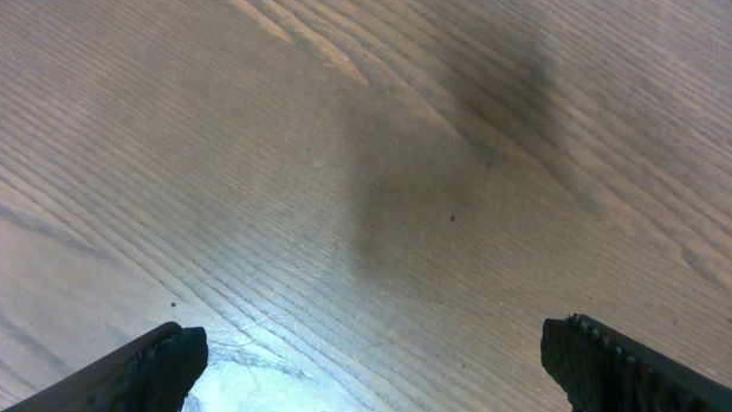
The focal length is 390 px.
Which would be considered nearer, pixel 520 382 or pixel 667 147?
pixel 520 382

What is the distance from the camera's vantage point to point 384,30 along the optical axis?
0.264m

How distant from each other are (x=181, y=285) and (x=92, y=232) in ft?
0.215

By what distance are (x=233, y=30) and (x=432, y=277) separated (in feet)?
0.694

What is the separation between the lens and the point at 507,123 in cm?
25.9

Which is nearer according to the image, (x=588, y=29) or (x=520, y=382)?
(x=520, y=382)

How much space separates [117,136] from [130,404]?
8.80 inches

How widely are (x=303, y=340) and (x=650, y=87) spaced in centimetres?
29.5

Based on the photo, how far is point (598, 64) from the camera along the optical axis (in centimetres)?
26.7

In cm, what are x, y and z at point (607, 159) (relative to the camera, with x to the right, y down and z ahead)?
(16.5, -3.2, 25.8)

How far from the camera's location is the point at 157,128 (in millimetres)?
250

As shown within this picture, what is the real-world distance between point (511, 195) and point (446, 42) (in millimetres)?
115

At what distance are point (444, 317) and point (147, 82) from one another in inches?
9.70

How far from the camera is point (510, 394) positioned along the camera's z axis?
23.7cm

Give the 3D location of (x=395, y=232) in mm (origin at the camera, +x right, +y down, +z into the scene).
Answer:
(19, 17, 248)

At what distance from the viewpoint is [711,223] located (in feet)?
0.835

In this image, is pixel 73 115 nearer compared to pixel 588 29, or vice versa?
pixel 73 115

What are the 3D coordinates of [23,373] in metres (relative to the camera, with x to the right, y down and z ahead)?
(-0.204, 0.100, 0.230)

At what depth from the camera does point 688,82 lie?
26.7 cm

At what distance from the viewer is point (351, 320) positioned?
0.239 metres

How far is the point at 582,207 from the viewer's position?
0.832ft
